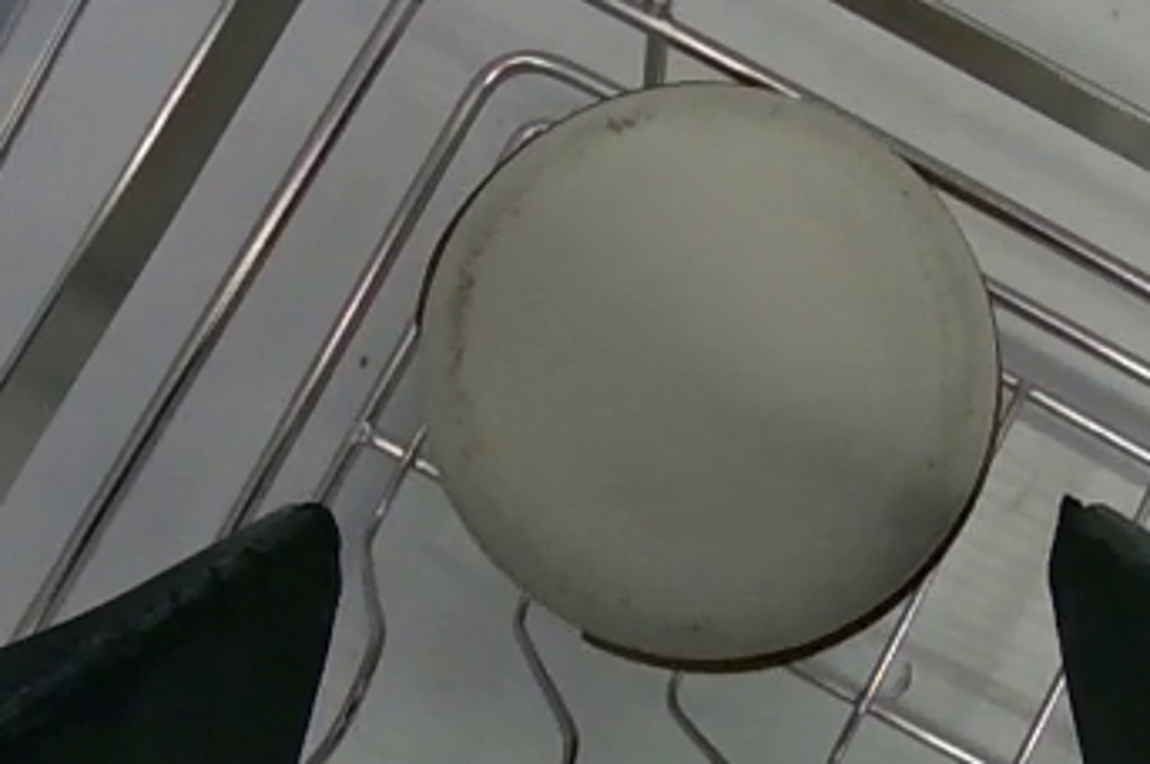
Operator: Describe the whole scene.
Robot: A pale, round object with a dark edge and a few small marks rests on a metal wire rack, seen from above. The rack has straight and curved bars and sits over a light grey surface. Two dark gripper fingers reach in from the lower left and lower right.
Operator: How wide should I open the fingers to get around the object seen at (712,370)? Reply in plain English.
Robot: Close to 65 mm.
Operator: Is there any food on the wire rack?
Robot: No, there is no food visible on the rack.
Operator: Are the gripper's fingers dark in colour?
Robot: Yes, they are nearly black.
